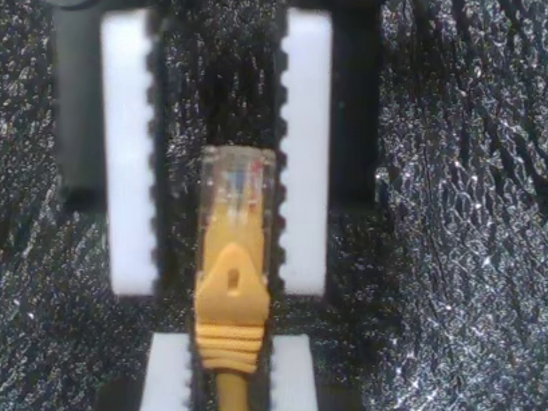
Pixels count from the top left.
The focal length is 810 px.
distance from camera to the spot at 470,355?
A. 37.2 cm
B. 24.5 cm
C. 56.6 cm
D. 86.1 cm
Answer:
A
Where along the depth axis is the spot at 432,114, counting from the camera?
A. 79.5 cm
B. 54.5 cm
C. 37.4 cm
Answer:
C
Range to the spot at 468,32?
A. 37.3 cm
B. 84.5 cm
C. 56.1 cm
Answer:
A
